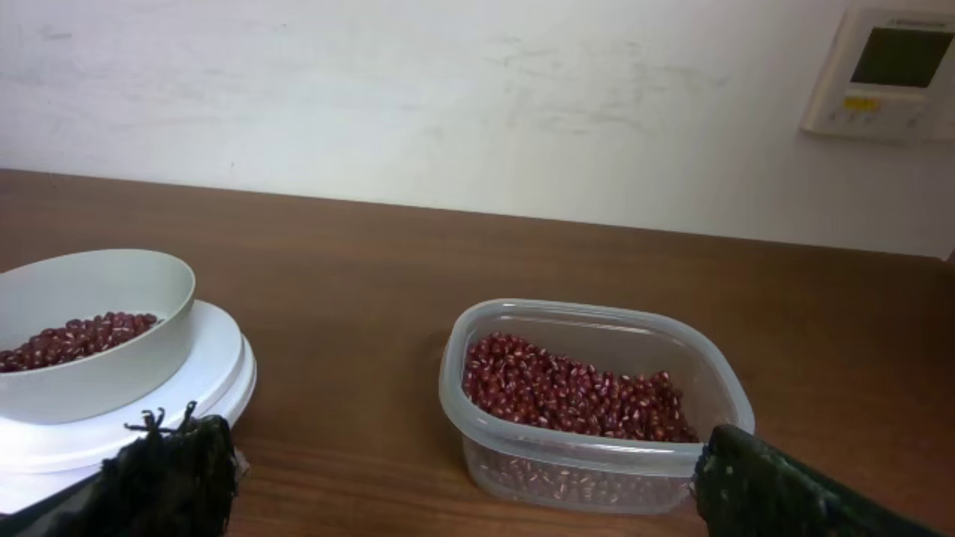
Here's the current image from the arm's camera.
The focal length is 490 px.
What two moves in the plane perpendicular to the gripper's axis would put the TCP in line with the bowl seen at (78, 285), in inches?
left by 10.0, then down by 2.6
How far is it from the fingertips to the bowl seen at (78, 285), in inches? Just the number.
13.0
